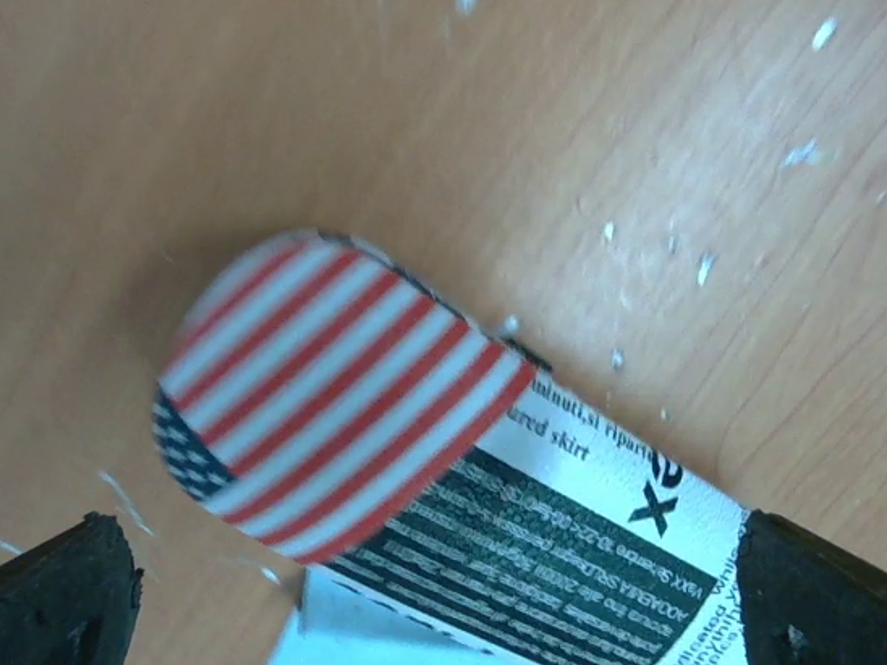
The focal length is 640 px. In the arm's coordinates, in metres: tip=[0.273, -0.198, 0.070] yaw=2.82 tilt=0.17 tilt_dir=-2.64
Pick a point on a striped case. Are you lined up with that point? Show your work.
Striped case: at (332, 402)
Going straight down, the gripper lands at: (416, 468)
Offset right in the image ≈ -0.015 m
Offset up in the image ≈ 0.013 m
Image right, in the arm's axes = (cos(yaw), sin(yaw)) = (cos(2.82), sin(2.82)) = (-0.949, 0.316)
Image up, in the arm's axes = (-sin(yaw), cos(yaw)) = (-0.316, -0.949)
Move = offset right * image right + offset up * image up = -0.015 * (-0.949, 0.316) + 0.013 * (-0.316, -0.949) = (0.010, -0.017) m
Target = tip + move = (0.273, -0.198) + (0.010, -0.017) = (0.283, -0.215) m
Length of the move = sqrt(0.010^2 + (-0.017)^2) = 0.01972 m
Lined up (within 0.02 m)? 0.01972 < 0.02, so yes
